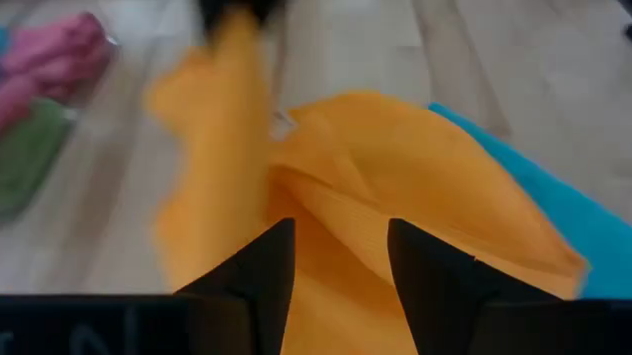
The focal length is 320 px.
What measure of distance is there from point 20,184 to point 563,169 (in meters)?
0.396

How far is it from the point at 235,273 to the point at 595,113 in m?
0.299

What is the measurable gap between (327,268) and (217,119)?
101 millimetres

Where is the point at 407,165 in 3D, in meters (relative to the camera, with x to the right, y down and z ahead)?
(0.061, -0.008, 0.214)

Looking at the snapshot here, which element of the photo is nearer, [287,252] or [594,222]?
[287,252]

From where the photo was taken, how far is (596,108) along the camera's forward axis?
0.808 feet

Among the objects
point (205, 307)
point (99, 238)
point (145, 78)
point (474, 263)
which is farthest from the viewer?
point (145, 78)

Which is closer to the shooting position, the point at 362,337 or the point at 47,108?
the point at 362,337

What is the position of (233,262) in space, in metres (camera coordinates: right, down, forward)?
(-0.018, 0.019, 0.072)

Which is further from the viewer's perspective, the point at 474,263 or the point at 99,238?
the point at 99,238

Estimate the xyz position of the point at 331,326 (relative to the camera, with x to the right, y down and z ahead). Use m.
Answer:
(0.008, 0.077, 0.165)

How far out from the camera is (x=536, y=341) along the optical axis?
0.150 feet

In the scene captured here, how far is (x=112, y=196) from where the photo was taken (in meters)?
0.244

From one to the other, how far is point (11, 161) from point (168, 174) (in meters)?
0.110

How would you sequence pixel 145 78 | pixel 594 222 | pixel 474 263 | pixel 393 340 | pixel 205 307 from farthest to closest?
pixel 145 78 > pixel 594 222 > pixel 393 340 > pixel 474 263 > pixel 205 307

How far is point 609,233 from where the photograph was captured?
19.0 cm

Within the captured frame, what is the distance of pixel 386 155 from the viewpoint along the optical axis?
0.722ft

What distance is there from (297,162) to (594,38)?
0.297 metres

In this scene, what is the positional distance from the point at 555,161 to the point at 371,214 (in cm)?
15.4

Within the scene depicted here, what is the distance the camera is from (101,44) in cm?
32.5

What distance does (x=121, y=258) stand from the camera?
0.217 metres

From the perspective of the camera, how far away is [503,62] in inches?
11.08

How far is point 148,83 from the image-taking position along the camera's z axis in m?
0.310
